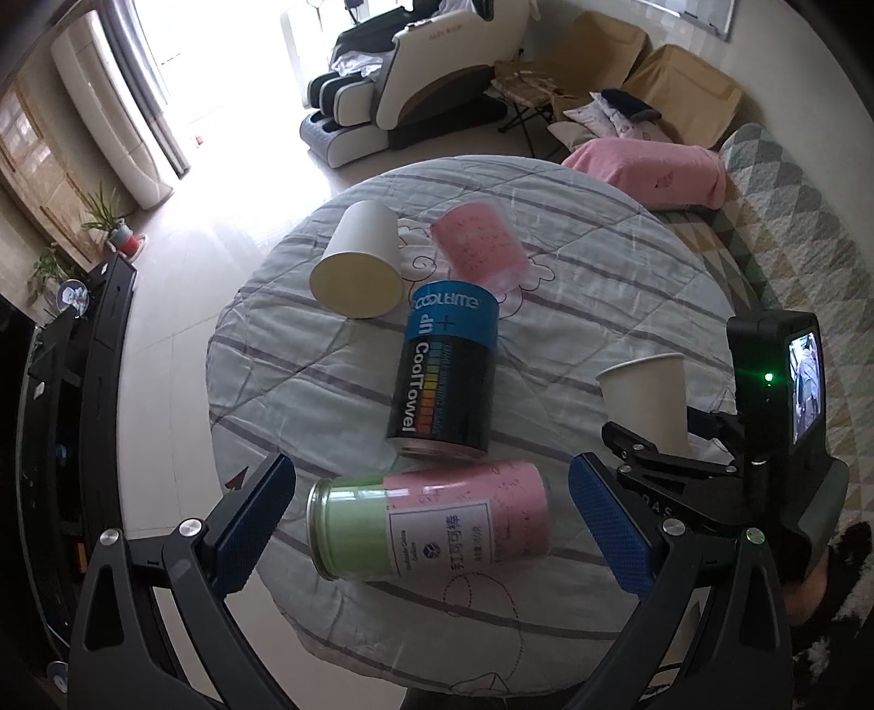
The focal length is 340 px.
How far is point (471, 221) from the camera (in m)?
0.249
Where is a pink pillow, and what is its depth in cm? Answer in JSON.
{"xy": [650, 175], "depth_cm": 65.6}
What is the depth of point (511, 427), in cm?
23.9
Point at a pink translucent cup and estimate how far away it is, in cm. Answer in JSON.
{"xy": [481, 246], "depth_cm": 24.7}
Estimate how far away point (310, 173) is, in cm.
149.1
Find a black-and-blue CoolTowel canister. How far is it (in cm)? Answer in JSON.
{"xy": [446, 366], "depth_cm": 19.5}
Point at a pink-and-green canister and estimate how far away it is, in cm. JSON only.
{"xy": [432, 527], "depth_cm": 15.4}
